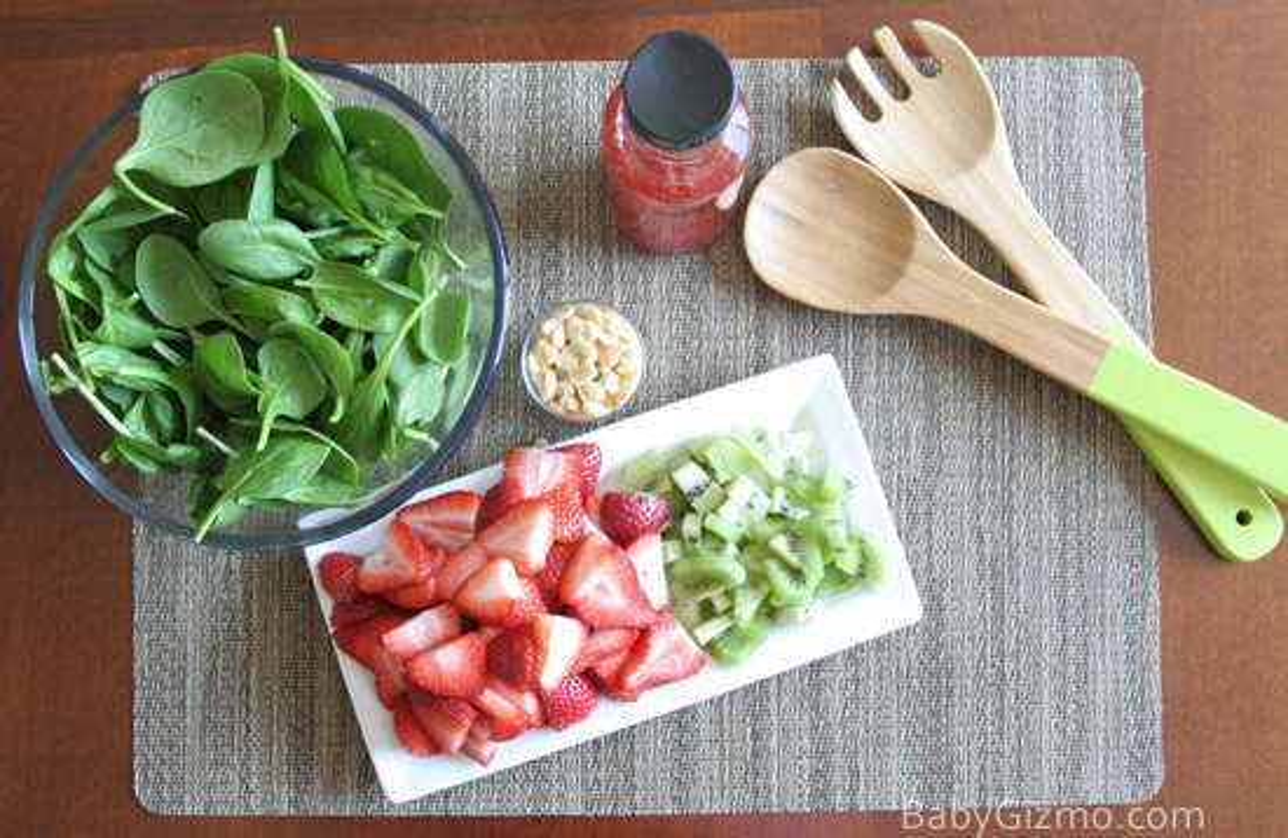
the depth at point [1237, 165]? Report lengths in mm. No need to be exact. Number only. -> 682
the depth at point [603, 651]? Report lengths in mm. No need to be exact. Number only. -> 623
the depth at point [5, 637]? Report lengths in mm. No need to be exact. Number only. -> 670
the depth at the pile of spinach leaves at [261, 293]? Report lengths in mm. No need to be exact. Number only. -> 545
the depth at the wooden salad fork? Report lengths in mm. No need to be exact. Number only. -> 667
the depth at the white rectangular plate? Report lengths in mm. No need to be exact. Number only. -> 631
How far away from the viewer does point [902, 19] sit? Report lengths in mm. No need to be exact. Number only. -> 680
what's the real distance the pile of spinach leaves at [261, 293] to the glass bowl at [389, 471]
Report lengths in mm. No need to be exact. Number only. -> 93
